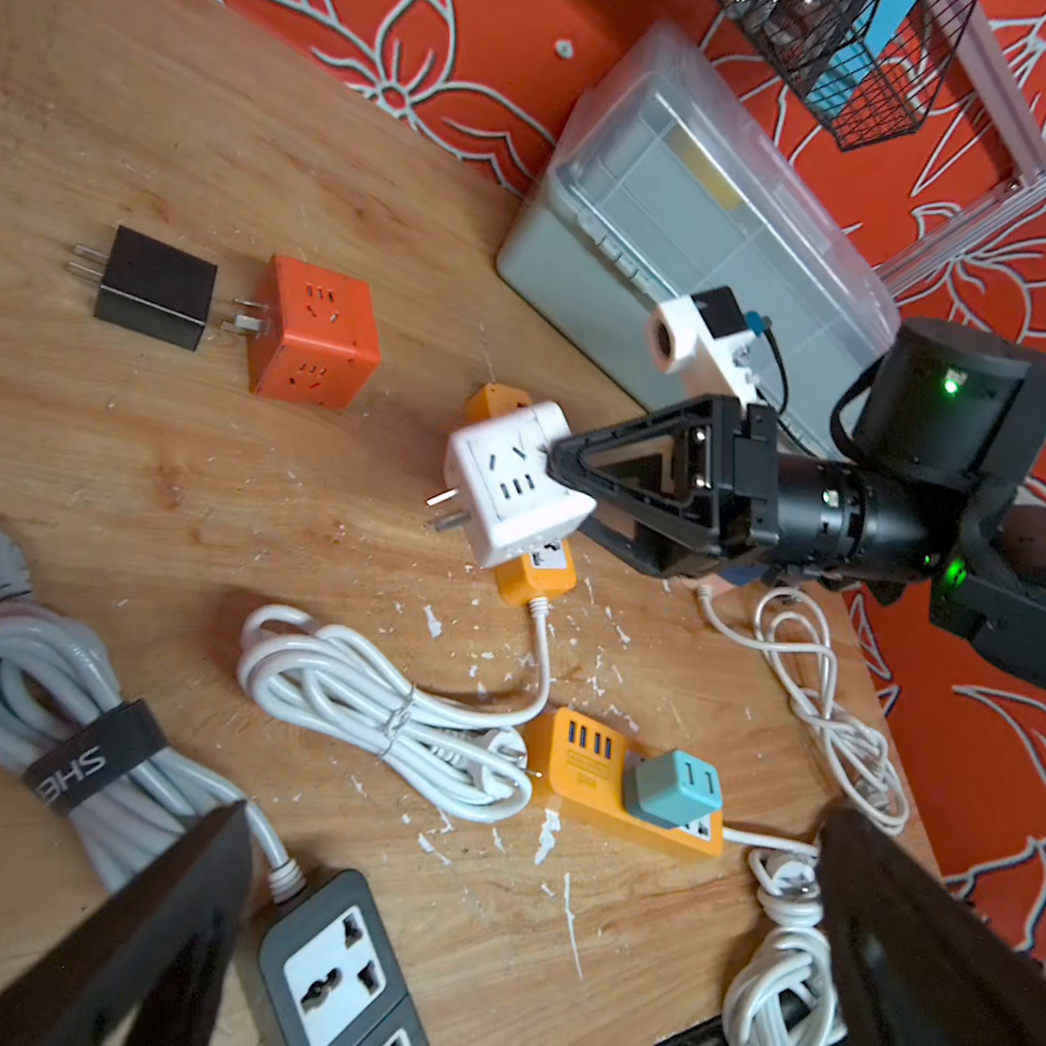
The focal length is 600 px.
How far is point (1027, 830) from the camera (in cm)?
64.1
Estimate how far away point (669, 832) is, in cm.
39.3
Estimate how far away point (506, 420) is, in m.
0.301
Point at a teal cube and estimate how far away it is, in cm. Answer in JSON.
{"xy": [670, 785], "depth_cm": 35.2}
